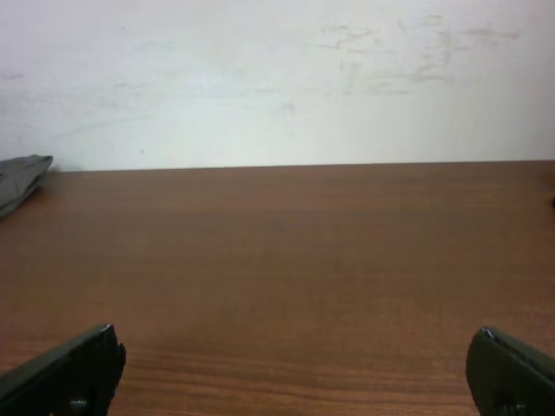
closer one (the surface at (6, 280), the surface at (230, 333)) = The surface at (230, 333).
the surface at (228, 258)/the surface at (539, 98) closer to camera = The surface at (228, 258).
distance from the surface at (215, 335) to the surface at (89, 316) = 13.2 centimetres.
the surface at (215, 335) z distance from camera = 32.9 centimetres.
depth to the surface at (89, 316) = 36.6 centimetres.
